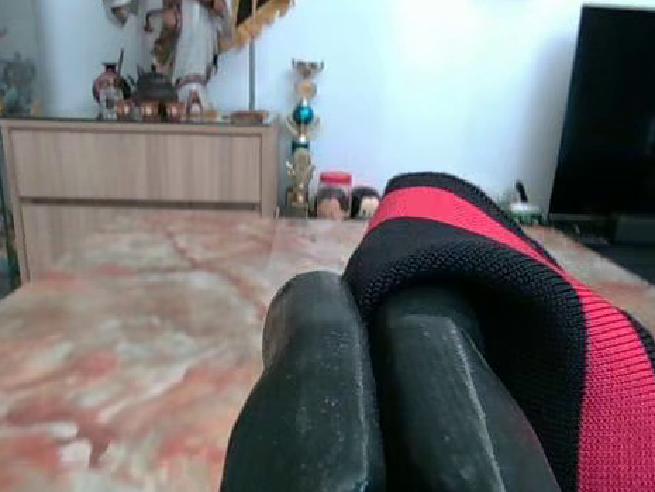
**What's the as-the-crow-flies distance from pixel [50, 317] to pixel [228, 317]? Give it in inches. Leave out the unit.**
7.6

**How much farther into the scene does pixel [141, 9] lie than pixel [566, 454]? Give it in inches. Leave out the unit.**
48.5

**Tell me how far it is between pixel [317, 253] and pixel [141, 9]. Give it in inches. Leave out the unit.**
31.5

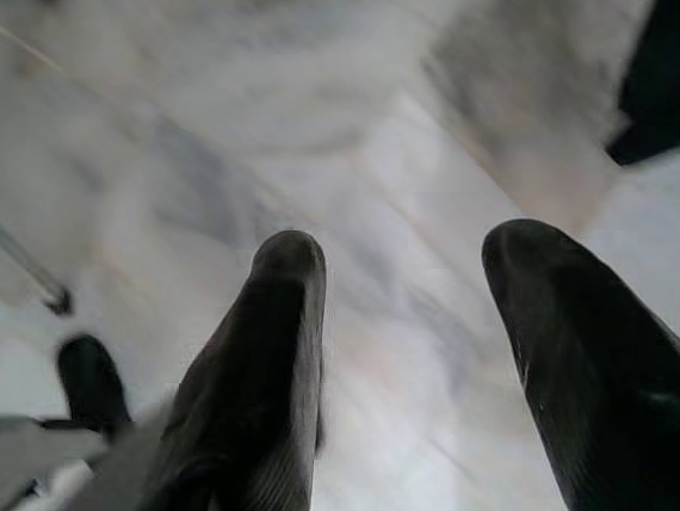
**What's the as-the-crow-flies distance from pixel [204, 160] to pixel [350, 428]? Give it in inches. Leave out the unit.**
16.4

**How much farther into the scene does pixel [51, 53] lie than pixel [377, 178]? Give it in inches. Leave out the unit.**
6.2

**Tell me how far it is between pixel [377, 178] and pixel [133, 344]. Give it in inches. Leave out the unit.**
15.7

